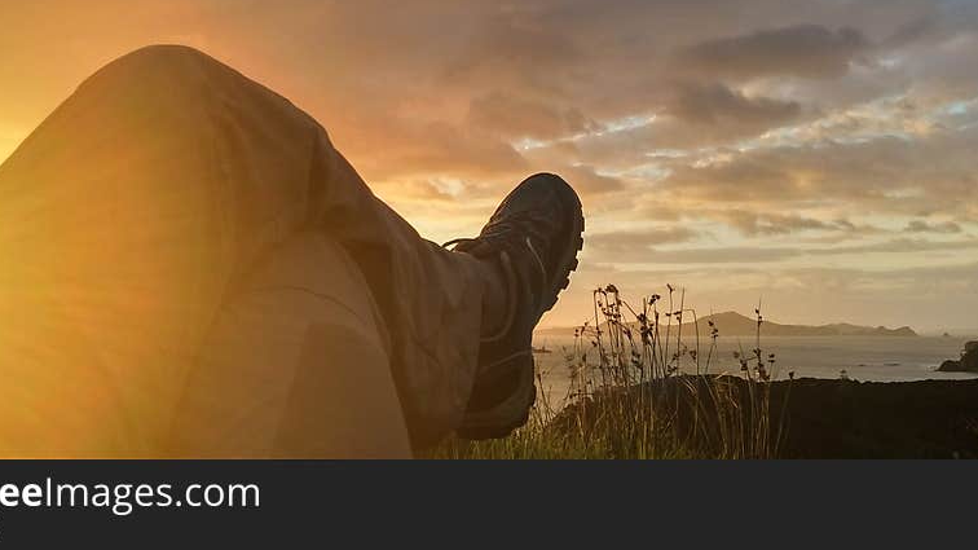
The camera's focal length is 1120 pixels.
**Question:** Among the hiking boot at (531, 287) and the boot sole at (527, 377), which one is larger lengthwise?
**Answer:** the hiking boot

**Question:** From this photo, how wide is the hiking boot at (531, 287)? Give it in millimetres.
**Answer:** 132 mm

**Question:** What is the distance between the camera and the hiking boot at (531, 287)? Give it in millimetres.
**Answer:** 1212 mm

